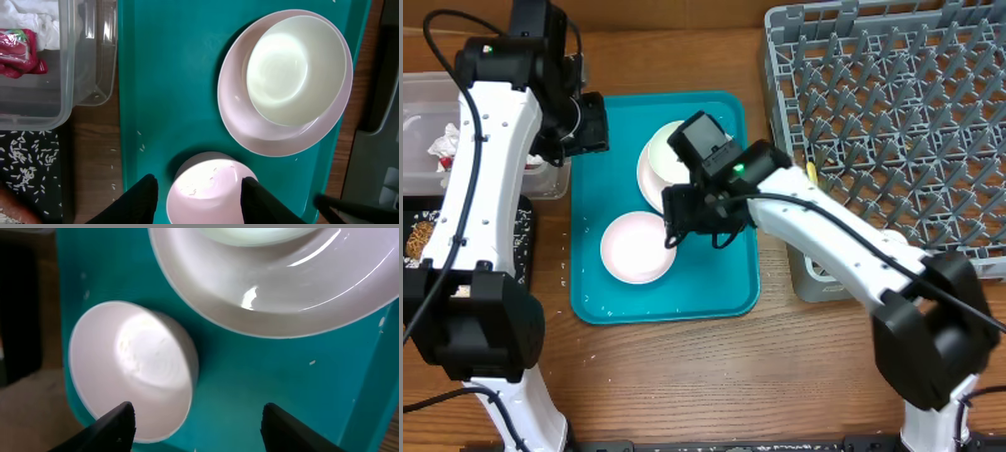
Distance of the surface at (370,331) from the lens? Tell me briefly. The surface at (370,331) sits about 5.6 inches away.
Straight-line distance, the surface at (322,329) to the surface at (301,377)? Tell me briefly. 1.9 inches or so.
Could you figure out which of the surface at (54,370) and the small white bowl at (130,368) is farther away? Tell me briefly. My answer is the surface at (54,370).
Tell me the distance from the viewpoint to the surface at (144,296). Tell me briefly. Depth: 7.9 inches.
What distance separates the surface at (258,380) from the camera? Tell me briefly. About 7.0 inches.
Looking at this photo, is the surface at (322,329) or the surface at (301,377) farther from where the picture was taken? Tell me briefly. The surface at (301,377) is more distant.
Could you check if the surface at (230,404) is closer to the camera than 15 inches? Yes.
